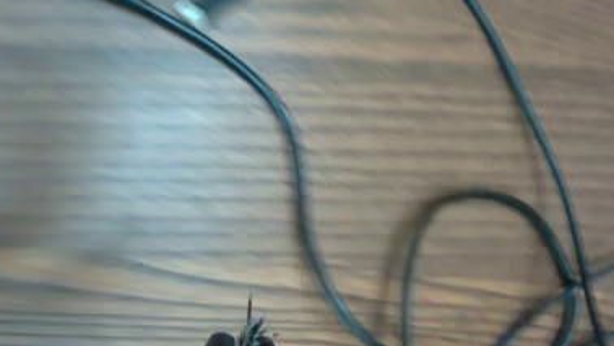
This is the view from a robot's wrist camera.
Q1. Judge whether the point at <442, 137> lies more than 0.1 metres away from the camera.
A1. Yes.

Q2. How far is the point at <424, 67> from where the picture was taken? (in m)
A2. 0.261 metres.

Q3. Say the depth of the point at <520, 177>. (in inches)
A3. 11.3 inches.

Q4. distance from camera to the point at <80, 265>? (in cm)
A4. 19.4 centimetres.

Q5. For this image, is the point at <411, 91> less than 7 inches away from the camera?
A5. No.

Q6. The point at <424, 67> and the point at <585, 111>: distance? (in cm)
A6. 10.6 centimetres.

